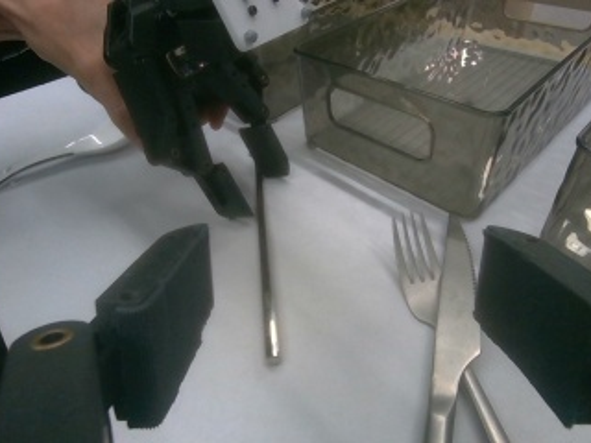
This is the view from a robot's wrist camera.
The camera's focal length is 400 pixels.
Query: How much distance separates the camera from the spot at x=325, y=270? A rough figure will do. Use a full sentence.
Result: From where the picture was taken, the spot at x=325, y=270 is about 24 cm away.
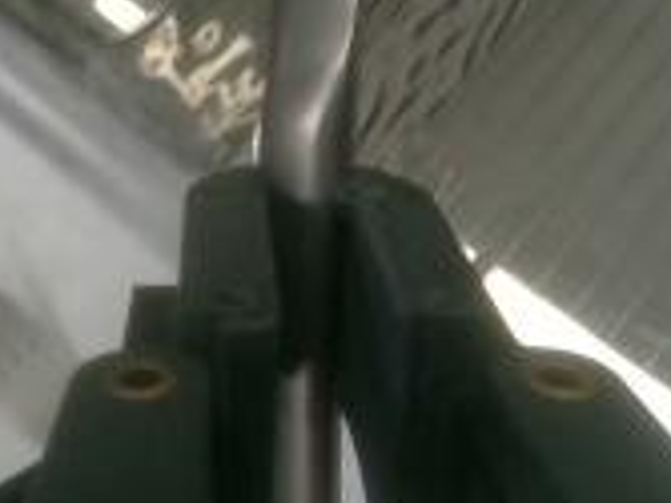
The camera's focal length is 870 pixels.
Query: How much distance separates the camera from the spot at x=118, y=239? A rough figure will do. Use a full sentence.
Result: From where the picture was taken, the spot at x=118, y=239 is about 25 cm away.
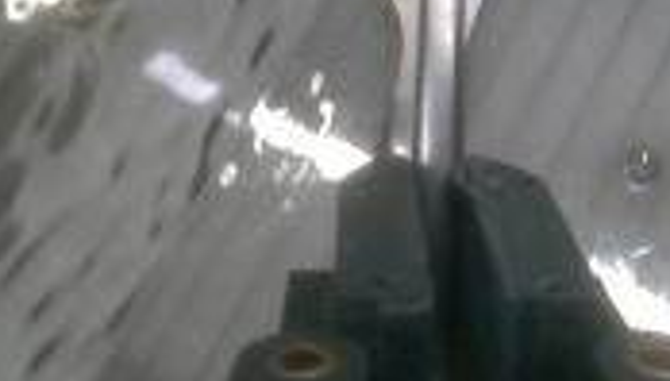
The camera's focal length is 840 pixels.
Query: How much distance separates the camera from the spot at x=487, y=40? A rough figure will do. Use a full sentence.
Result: From where the picture was taken, the spot at x=487, y=40 is about 17 cm away.
